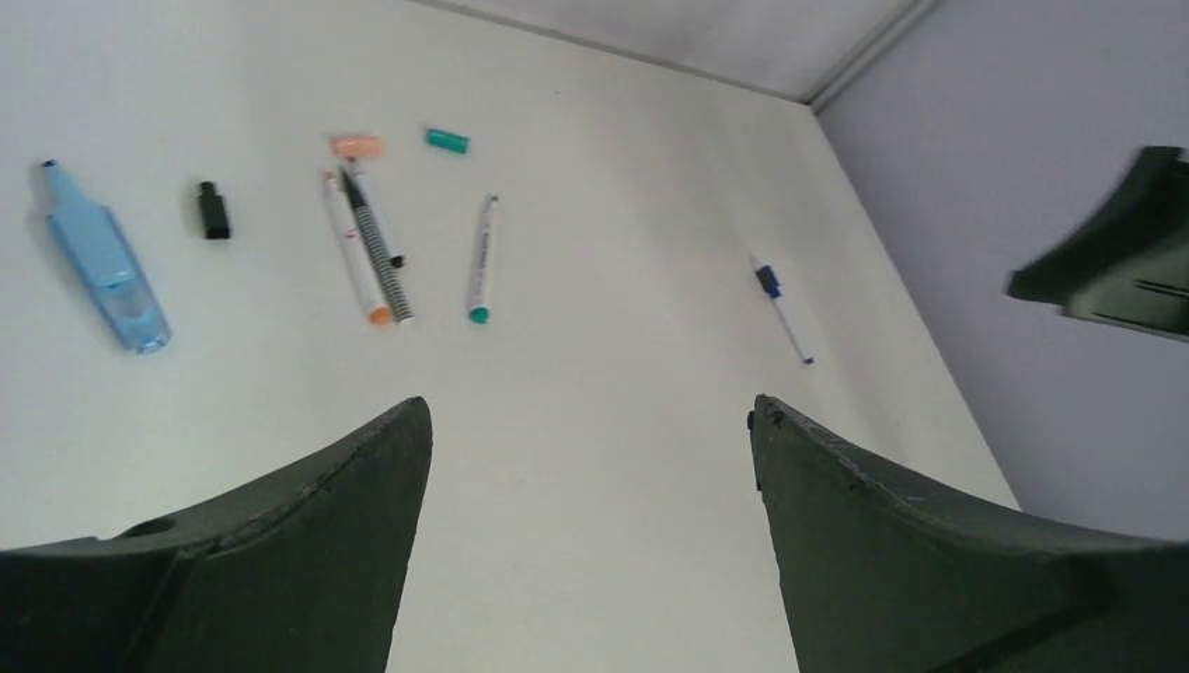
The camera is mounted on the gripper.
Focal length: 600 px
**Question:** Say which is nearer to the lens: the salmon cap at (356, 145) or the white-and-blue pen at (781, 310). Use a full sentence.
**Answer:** Weighing the salmon cap at (356, 145) against the white-and-blue pen at (781, 310) for camera distance, the nearer is the salmon cap.

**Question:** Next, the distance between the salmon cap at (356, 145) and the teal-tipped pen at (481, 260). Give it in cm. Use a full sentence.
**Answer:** From the salmon cap at (356, 145) to the teal-tipped pen at (481, 260) it is 11.5cm.

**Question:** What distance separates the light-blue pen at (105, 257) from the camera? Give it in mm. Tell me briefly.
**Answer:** The depth of the light-blue pen at (105, 257) is 298mm.

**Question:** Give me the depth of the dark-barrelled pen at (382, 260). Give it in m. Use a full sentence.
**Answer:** The estimated depth of the dark-barrelled pen at (382, 260) from the camera is 0.383m.

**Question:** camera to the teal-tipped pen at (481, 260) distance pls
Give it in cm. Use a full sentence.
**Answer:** The camera is separated from the teal-tipped pen at (481, 260) by 42.4cm.

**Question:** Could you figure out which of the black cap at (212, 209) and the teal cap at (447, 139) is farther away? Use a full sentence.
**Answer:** From the camera's viewpoint, the farther of the black cap at (212, 209) and the teal cap at (447, 139) is the teal cap.

